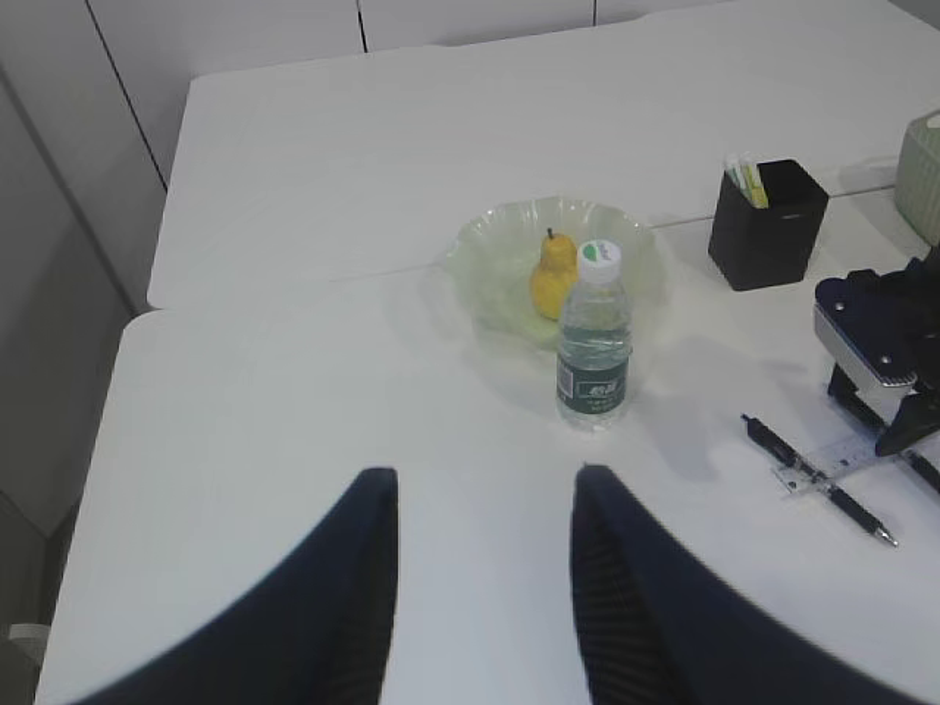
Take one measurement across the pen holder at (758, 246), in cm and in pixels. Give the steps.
True span ≈ 13.0 cm
Opposite edges: (754, 288), (781, 160)
Apparent span = sqrt((781 - 754)^2 + (288 - 160)^2) = 131 px
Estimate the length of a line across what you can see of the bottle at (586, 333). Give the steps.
True span ≈ 5.4 cm
Opposite edges: (562, 332), (631, 337)
Apparent span = sqrt((631 - 562)^2 + (337 - 332)^2) = 69 px
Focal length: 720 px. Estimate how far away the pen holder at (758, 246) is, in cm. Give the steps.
Depth = focal length * true span / apparent span = 720 * 13.0 / 131 = 71.5 cm
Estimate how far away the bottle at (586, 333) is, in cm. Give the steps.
Depth = focal length * true span / apparent span = 720 * 5.4 / 69 = 56.3 cm
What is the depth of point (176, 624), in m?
0.526
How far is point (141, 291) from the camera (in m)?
1.494
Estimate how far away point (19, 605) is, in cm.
121.1
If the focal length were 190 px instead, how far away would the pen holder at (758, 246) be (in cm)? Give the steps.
Depth = focal length * true span / apparent span = 190 * 13.0 / 131 = 18.9 cm
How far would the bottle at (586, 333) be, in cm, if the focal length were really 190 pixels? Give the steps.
Depth = focal length * true span / apparent span = 190 * 5.4 / 69 = 14.9 cm
